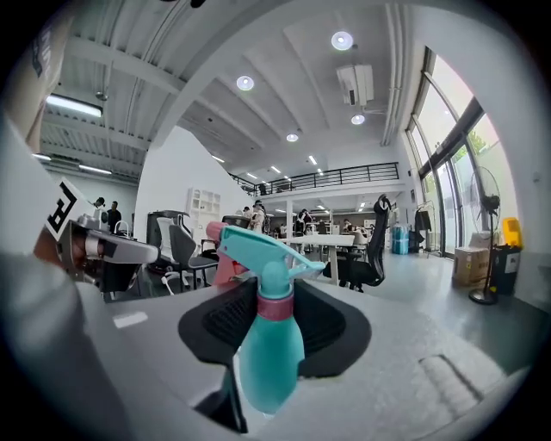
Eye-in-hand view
Relative to the camera, is the surface at (293, 246) nearer than the surface at (154, 202)? (yes/no) Answer: Yes
camera to the surface at (200, 164) distance pls
Report lengths in m. Answer: 3.43 m
What depth would a depth sensor at the camera report for the surface at (262, 128)? Report lengths in m. Answer: 5.62 m
